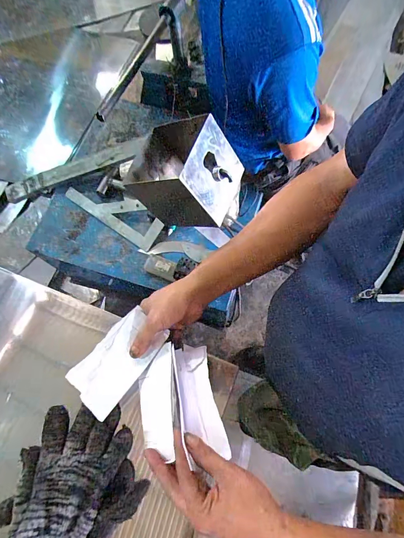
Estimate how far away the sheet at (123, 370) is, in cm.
45.2
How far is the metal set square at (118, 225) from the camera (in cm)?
109.8
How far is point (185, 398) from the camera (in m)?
0.401
